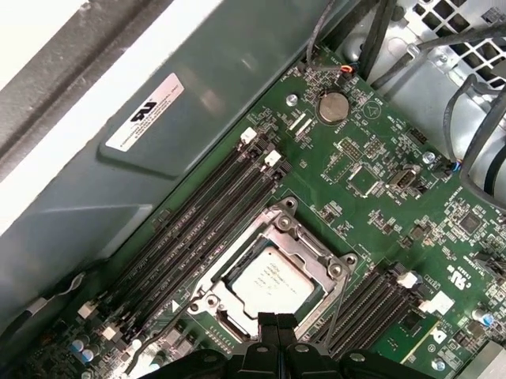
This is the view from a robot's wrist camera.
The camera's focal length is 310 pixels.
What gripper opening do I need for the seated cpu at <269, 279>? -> My estimate is 4.3 centimetres.
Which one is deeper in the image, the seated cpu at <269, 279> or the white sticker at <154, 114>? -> The seated cpu lies farther out.
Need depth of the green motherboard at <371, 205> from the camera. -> I'd estimate 21.1 centimetres.
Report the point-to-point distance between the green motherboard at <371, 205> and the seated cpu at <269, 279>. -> Roughly 8.4 centimetres.
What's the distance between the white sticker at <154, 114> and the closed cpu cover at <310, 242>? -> Straight line: 13.6 centimetres.
